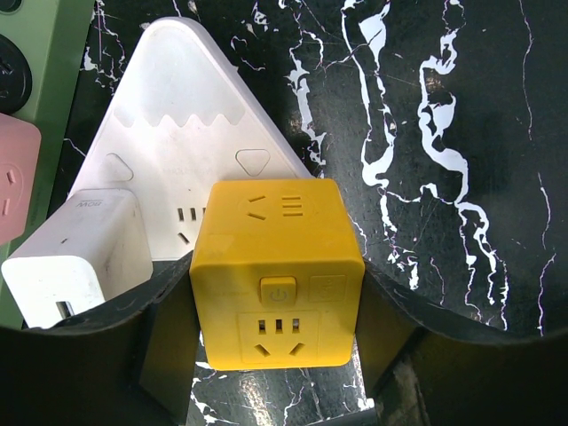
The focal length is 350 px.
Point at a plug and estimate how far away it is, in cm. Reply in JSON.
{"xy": [277, 271], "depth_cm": 11.3}
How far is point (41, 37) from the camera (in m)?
0.154
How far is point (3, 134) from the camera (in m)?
0.140
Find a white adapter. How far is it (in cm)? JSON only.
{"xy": [87, 255], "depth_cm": 12.8}
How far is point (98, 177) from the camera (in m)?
0.161
